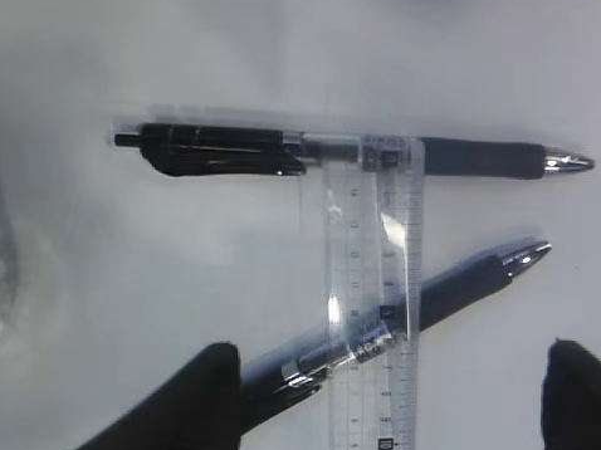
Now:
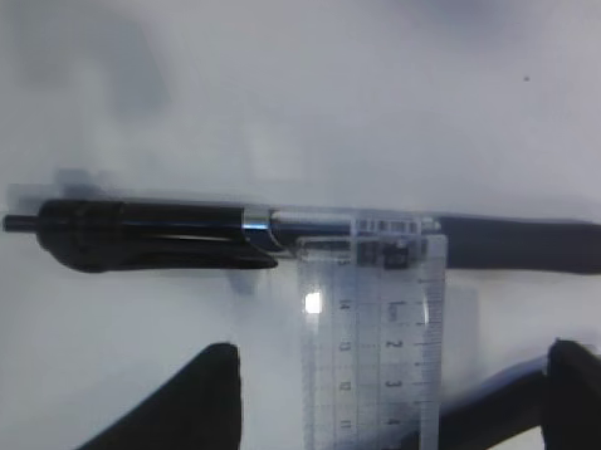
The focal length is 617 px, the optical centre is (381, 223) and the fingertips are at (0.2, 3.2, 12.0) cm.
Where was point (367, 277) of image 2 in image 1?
[370, 179]
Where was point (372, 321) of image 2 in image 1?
[374, 213]
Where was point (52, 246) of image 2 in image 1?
[149, 157]
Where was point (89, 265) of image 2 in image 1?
[174, 171]
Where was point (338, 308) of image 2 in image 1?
[349, 201]
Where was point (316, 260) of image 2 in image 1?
[333, 167]
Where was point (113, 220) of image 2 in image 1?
[192, 137]
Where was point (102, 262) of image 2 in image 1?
[184, 168]
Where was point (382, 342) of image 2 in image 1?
[381, 228]
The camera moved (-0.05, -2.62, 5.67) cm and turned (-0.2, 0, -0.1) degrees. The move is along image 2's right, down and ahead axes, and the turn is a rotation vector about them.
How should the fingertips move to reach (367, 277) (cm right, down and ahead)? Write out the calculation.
Match in image 1: (370, 179)
Lens distortion: small
Corrected for the turn = (370, 179) rotated by (0.2, 0, 0.1) degrees = (370, 177)
Shift in y = 177 − 277 = -100 px
Pixels from centre = 177 − 223 = -46 px
Depth = (focal length × move down − pixels from centre × move ahead) ÷ shift = (617 × (-2.62) − (-46) × 5.67) ÷ (-100) = (-1616.54 − (-260.82)) ÷ (-100) = -1355.72 ÷ (-100) = 13.6 cm
Right of the camera = (x − centre x) × depth ÷ focal length = (367 − 381) × 13.6 ÷ 617 = -0.3 cm
Down from the camera = (y − centre y) × depth ÷ focal length = (277 − 223) × 13.6 ÷ 617 = 1.2 cm
From the fingertips = (right, down, depth) − fingertips = (-0.3, 1.2, 13.6) − (0.2, 3.2, 12.0) = (-0.5, -2.0, 1.6) cm
Is that point where the fingertips would close? no
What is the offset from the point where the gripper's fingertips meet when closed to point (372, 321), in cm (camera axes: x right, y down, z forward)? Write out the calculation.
Match in image 1: (374, 213)
Lens distortion: small
Corrected for the turn = (374, 213) rotated by (0.2, 0, 0.1) degrees = (374, 211)
Shift in y = 211 − 321 = -110 px
Pixels from centre = 211 − 223 = -12 px
Depth = (focal length × move down − pixels from centre × move ahead) ÷ shift = (617 × (-2.62) − (-12) × 5.67) ÷ (-110) = (-1616.54 − (-68.04)) ÷ (-110) = -1548.5 ÷ (-110) = 14.1 cm
Right of the camera = (x − centre x) × depth ÷ focal length = (372 − 381) × 14.1 ÷ 617 = -0.2 cm
Down from the camera = (y − centre y) × depth ÷ focal length = (321 − 223) × 14.1 ÷ 617 = 2.2 cm
From the fingertips = (right, down, depth) − fingertips = (-0.2, 2.2, 14.1) − (0.2, 3.2, 12.0) = (-0.4, -1.0, 2.1) cm
Is that point where the fingertips would close? no
